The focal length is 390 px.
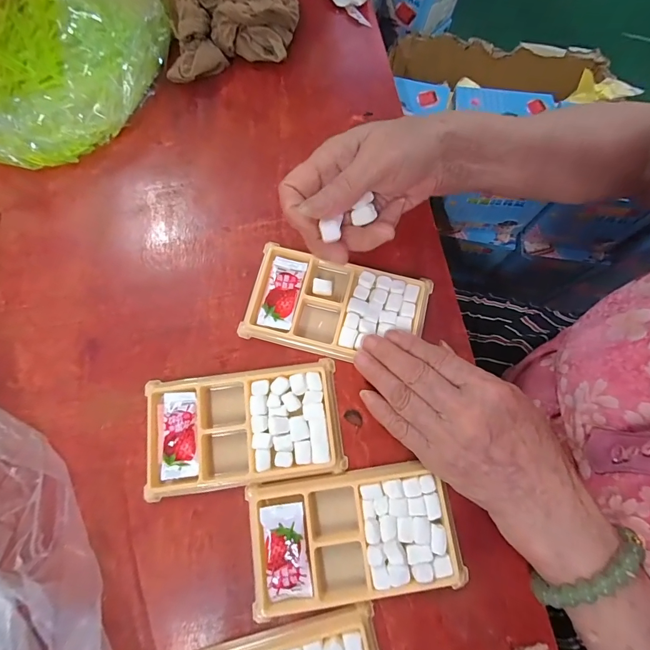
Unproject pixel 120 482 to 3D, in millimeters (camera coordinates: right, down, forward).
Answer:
(-141, 108, 278)

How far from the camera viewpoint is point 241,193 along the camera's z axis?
335mm

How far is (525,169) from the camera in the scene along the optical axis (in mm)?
283

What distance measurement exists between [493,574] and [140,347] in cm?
29.7

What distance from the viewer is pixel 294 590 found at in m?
0.259

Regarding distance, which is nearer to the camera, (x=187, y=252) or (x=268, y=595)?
(x=268, y=595)

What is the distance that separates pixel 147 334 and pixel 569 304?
0.896m

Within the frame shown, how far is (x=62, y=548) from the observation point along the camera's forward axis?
0.858 ft

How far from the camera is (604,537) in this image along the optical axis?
0.223 m

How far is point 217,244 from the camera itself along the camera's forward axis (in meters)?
0.320

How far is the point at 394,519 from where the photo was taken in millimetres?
263

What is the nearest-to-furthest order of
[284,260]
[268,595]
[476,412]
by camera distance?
[476,412], [268,595], [284,260]

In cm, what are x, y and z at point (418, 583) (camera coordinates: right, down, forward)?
(6.0, 16.3, 25.4)

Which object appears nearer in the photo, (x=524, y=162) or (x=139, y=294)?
(x=524, y=162)

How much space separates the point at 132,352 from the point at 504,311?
0.429 m

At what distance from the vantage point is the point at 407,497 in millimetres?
266

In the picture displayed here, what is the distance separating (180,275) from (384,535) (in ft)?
0.796

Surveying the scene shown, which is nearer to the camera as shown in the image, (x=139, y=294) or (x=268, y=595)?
(x=268, y=595)

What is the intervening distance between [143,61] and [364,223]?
0.849 ft

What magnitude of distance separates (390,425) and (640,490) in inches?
6.47

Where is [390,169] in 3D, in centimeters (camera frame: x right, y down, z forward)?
(4.0, -9.6, 23.0)

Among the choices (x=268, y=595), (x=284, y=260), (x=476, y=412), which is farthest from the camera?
(x=284, y=260)

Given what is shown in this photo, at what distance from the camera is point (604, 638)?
8.76 inches
